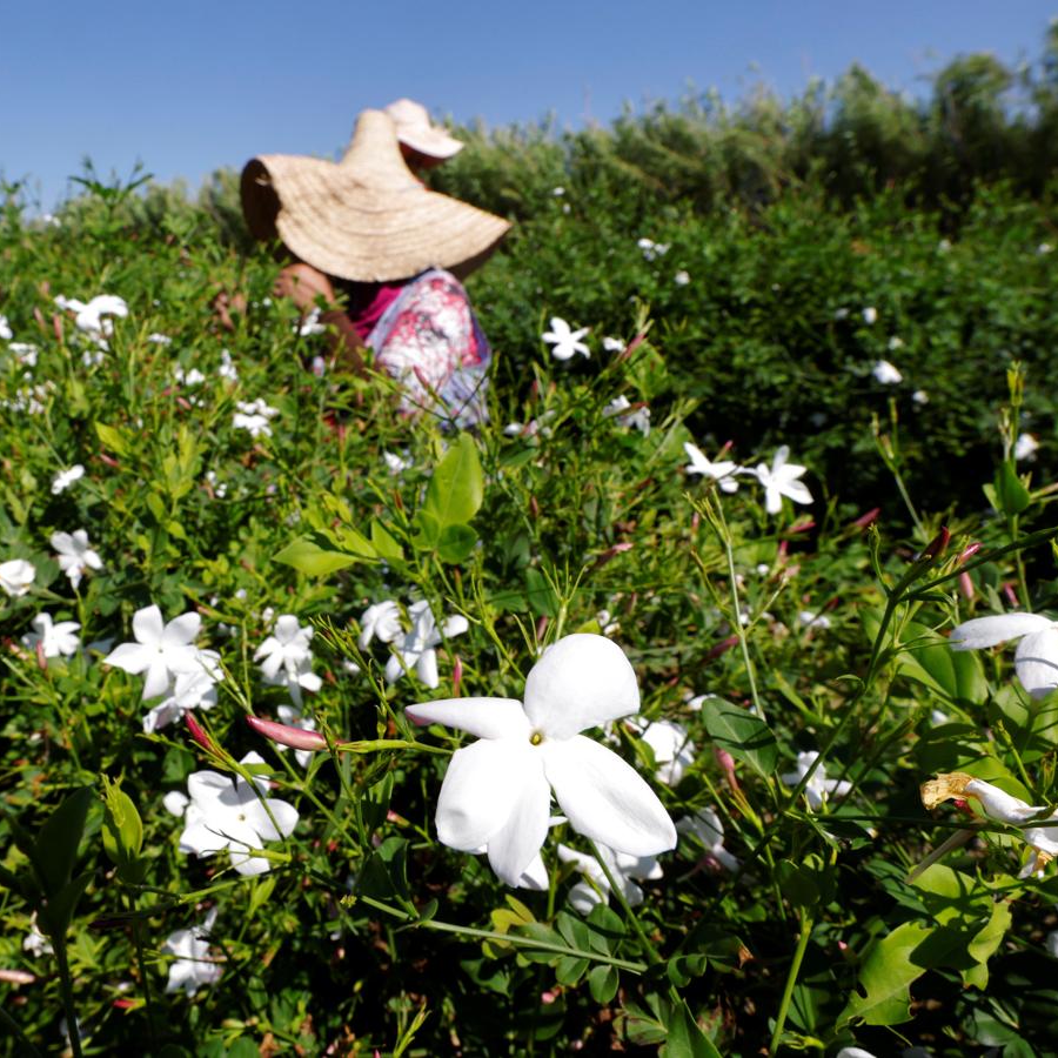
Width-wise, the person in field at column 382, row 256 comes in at 0.37 metres.
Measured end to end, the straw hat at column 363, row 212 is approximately 0.47 metres.
